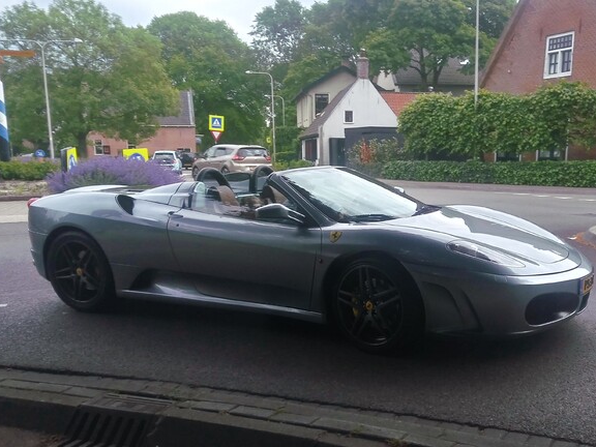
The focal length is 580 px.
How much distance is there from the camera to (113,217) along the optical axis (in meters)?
4.84

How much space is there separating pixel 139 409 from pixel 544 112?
22479mm

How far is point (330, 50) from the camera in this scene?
56.2 meters

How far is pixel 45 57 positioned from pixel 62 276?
32.6 m

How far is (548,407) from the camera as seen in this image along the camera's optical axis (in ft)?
10.3

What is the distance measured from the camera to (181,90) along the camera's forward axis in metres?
60.7

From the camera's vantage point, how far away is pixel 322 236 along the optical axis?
3.98 metres

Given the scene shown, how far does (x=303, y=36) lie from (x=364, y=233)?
56.3 metres

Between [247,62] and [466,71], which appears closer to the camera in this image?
[466,71]

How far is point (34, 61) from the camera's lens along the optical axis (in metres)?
33.9

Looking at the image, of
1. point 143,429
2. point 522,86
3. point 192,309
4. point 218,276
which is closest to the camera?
point 143,429

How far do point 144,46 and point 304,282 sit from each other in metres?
34.5

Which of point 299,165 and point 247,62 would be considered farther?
point 247,62

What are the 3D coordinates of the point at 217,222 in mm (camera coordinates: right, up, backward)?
(-608, 4, -4434)

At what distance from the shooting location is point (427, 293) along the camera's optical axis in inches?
142

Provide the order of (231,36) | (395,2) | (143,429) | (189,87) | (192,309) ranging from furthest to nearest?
(231,36) → (189,87) → (395,2) → (192,309) → (143,429)

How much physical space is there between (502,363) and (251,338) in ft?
5.86

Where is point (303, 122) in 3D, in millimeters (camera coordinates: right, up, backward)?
(517, 9113, -52779)

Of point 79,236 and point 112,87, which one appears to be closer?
point 79,236

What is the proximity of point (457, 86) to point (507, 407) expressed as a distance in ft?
160

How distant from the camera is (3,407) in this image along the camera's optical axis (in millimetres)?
3356

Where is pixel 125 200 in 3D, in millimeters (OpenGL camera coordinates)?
(-1457, 197, -4952)

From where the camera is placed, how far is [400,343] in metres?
3.73
